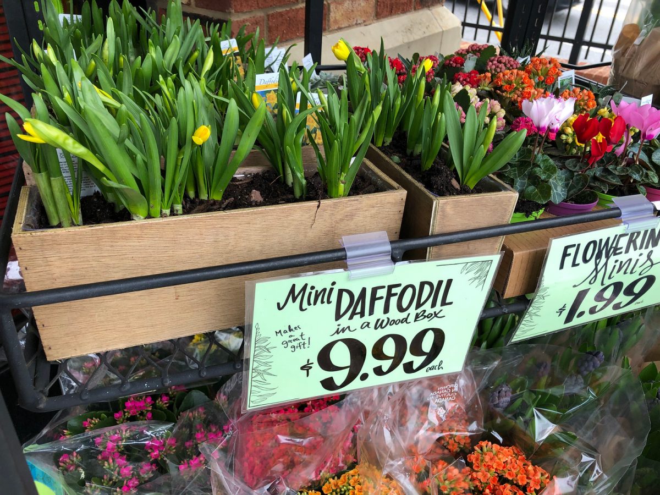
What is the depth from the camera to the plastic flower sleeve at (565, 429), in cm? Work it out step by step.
Edge pixels: (484, 419), (650, 419)
True span across the line of sight ≈ 27.1 cm
Apparent span = 650 - 484 = 166 px
Focal length ≈ 540 px
Depth = focal length * true span / apparent span = 540 * 27.1 / 166 = 88.2 cm
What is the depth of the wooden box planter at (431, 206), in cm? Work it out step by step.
Edge pixels: (366, 158), (516, 197)
True span across the line of sight ≈ 20.2 cm
Apparent span = sqrt((516 - 366)^2 + (197 - 158)^2) = 155 px
Depth = focal length * true span / apparent span = 540 * 20.2 / 155 = 70.4 cm
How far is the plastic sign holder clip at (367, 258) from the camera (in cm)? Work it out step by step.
Edge pixels: (346, 258), (391, 251)
True span across the line of sight ≈ 5.0 cm
Apparent span = sqrt((391 - 346)^2 + (258 - 251)^2) = 46 px
Depth = focal length * true span / apparent span = 540 * 5.0 / 46 = 58.7 cm
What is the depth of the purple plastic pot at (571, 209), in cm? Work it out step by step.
Edge pixels: (546, 209), (594, 208)
True span across the line of sight ≈ 8.0 cm
Apparent span = sqrt((594 - 546)^2 + (209 - 208)^2) = 48 px
Depth = focal length * true span / apparent span = 540 * 8.0 / 48 = 90.0 cm
